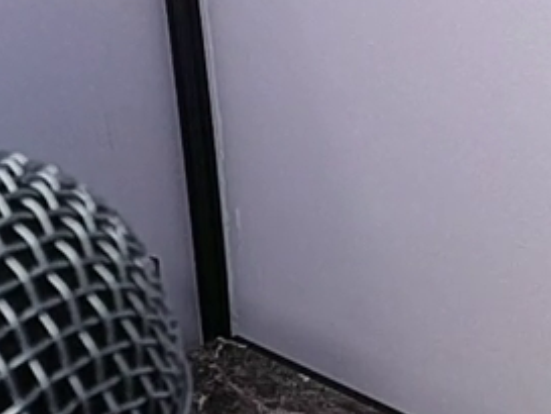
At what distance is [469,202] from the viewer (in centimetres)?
61.5

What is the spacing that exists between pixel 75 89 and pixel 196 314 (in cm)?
35.2

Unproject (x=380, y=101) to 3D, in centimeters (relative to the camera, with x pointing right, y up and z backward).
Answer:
(10.2, 10.0, -65.9)

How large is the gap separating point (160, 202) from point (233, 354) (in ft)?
0.680

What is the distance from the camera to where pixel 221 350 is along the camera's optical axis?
843mm

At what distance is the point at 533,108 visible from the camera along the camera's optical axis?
1.800 feet

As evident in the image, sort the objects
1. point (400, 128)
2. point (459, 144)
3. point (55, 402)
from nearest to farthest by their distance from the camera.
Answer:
point (55, 402) < point (459, 144) < point (400, 128)

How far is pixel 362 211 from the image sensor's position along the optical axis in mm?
711

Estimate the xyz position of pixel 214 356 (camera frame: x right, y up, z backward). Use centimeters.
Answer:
(-7.2, -18.2, -83.0)

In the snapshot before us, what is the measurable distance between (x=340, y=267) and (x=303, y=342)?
12.5 centimetres

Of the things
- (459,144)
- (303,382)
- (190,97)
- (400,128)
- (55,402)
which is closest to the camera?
(55,402)

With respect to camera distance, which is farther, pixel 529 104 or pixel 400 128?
pixel 400 128

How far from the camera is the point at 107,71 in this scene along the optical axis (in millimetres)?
765

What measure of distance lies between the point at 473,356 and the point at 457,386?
43mm

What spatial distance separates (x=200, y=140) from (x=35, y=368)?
801mm

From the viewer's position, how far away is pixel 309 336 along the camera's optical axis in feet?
2.677

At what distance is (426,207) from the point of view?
0.650 metres

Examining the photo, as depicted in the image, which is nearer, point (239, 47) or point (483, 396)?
point (483, 396)

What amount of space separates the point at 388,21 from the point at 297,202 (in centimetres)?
23.9

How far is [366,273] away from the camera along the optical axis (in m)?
0.728

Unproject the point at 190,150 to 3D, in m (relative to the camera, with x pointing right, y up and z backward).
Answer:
(-0.105, 0.070, -0.854)

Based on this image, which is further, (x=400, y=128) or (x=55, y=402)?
(x=400, y=128)

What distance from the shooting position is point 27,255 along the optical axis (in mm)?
60
